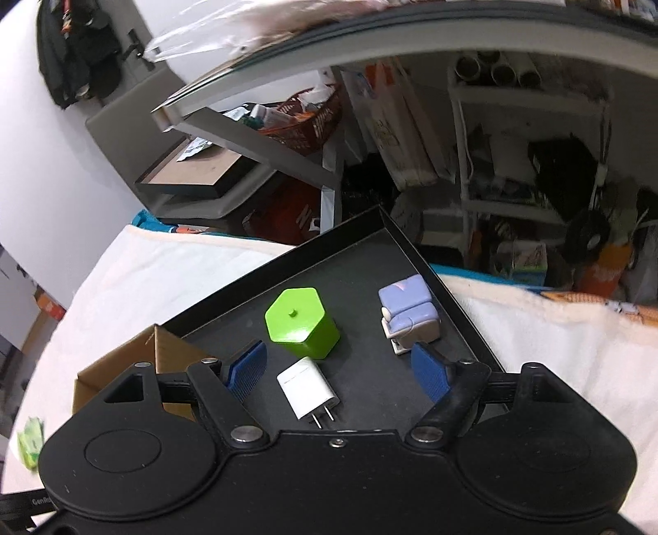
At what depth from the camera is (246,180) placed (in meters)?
0.590

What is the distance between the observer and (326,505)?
0.126 feet

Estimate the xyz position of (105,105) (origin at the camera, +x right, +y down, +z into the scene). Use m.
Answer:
(-1.192, -0.849, 1.048)

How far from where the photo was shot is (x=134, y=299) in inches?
16.98

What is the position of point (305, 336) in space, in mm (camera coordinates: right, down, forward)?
(-24, 49, 227)

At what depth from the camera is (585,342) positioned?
0.174 metres

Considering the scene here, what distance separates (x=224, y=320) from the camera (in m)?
0.325

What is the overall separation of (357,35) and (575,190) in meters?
0.485

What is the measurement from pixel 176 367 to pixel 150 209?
66.9cm

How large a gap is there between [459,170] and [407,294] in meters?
0.404

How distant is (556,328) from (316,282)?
0.230 m

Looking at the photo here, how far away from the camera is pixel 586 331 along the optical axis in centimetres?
17.8

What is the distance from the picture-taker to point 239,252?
39.0cm

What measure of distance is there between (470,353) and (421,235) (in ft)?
2.240

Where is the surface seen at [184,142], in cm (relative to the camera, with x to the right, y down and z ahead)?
(-45.3, -38.2, 76.6)

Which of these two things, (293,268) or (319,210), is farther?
(319,210)

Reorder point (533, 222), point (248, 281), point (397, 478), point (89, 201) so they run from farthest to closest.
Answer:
point (89, 201), point (533, 222), point (248, 281), point (397, 478)

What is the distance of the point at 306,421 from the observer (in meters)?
0.228

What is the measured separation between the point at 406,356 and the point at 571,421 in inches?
7.50

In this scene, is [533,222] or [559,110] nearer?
[559,110]

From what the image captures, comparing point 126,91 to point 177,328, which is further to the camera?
point 126,91

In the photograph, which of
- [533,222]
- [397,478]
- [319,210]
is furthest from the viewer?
[319,210]

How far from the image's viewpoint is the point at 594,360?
0.540ft
